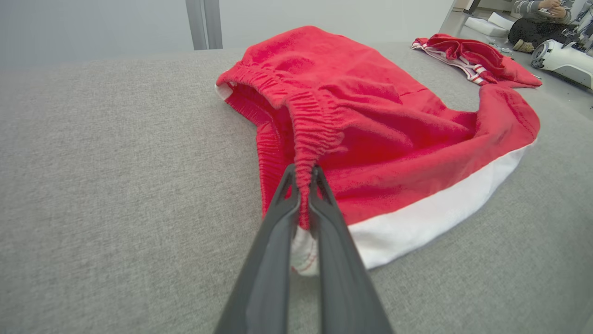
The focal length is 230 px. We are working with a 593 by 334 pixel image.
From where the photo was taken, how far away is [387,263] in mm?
142

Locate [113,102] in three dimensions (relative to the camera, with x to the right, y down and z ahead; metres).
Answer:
(-0.171, -0.052, 0.206)

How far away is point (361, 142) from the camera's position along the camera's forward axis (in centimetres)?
15.1

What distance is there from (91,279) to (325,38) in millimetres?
280

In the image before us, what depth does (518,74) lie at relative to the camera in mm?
383

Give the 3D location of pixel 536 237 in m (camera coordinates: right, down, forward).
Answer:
(0.199, 0.065, 0.176)

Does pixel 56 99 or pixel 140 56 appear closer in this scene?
pixel 56 99

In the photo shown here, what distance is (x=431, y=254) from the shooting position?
0.494ft

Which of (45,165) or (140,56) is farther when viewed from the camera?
(140,56)

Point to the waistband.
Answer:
[306,134]

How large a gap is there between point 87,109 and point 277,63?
17.5 centimetres

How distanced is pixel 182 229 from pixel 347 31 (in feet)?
2.753

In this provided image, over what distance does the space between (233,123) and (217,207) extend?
0.085m

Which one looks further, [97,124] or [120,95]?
[120,95]

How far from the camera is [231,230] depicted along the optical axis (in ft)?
0.456

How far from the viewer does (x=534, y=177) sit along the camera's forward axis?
0.222m

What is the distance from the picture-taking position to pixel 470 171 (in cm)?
18.7

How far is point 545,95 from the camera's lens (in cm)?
39.6
